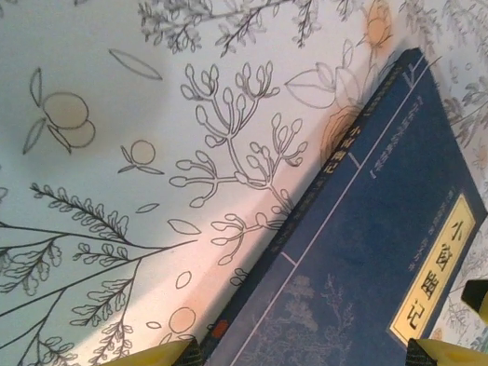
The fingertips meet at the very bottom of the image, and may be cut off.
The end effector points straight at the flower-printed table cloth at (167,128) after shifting 4 cm left and 5 cm up.
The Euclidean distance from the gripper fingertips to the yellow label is 13 cm.
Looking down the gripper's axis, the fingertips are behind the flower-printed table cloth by 4 cm.
